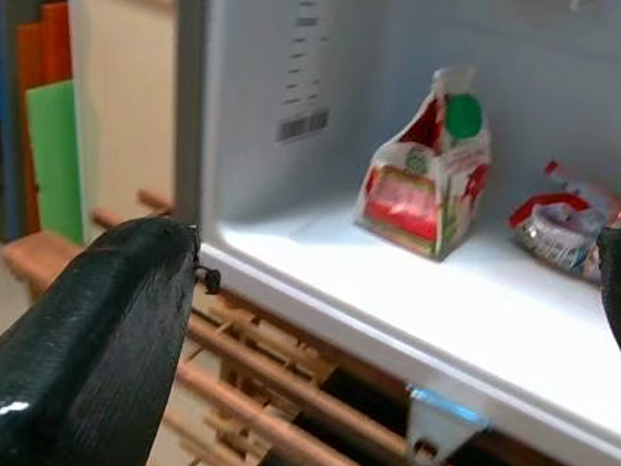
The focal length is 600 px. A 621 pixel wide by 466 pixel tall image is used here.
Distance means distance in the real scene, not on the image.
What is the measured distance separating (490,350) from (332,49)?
0.746ft

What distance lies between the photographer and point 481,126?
1.238 ft

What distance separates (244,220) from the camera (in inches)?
15.83

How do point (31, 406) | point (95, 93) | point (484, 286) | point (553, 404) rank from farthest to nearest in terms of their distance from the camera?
point (95, 93) > point (484, 286) > point (553, 404) > point (31, 406)

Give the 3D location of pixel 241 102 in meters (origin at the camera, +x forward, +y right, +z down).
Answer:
(0.361, -0.042, -0.079)

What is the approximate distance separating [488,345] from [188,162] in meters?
0.210

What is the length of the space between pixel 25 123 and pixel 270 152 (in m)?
0.833

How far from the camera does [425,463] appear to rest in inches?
12.25

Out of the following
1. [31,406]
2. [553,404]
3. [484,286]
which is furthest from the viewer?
[484,286]

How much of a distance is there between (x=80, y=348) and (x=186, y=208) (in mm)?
334

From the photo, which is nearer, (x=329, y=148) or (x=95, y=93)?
(x=329, y=148)

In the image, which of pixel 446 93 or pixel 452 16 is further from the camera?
pixel 452 16

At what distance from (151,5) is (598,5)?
27.75 inches

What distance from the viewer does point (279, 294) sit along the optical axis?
371mm

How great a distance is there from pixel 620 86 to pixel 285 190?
0.246 metres

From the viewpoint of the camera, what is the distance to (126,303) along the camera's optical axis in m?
0.073

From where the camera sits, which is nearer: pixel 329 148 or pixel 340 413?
pixel 340 413

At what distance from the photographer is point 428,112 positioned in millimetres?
362

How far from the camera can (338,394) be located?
1.228 ft

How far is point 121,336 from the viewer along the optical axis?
7.1 cm

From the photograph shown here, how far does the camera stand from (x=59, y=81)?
106.5 centimetres

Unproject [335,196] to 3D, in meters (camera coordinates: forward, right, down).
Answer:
(0.440, 0.019, -0.027)

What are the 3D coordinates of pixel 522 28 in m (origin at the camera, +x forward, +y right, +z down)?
(0.413, 0.154, -0.148)
